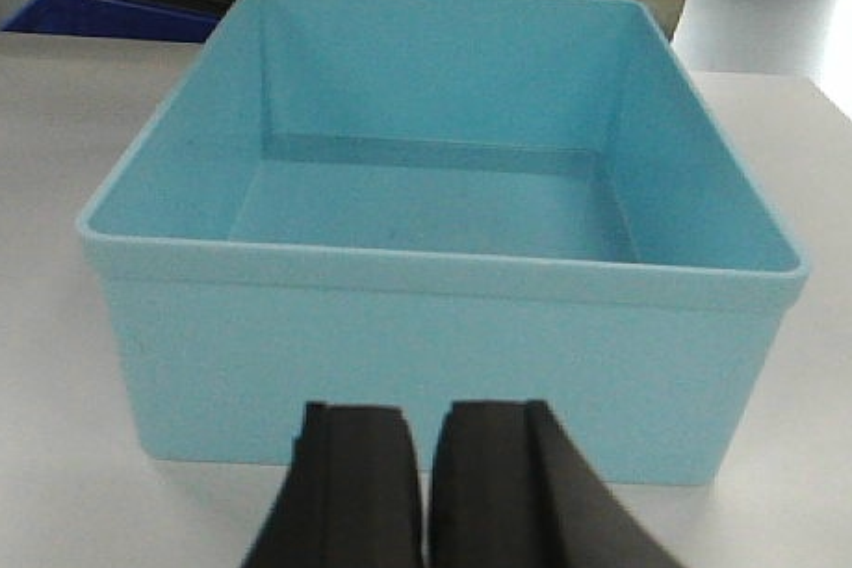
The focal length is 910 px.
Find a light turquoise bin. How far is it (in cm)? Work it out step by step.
Location: (440, 338)
Edge pixels: (83, 212), (798, 248)
Size in the image = sqrt((798 - 83)^2 + (248 - 212)^2) = 716 px
True size ≈ 23.9 cm
Depth = focal length * true size / size in the image = 910 * 23.9 / 716 = 30.4 cm
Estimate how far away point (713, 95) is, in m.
0.759
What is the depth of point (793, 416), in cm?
40.1
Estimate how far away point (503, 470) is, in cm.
10.0
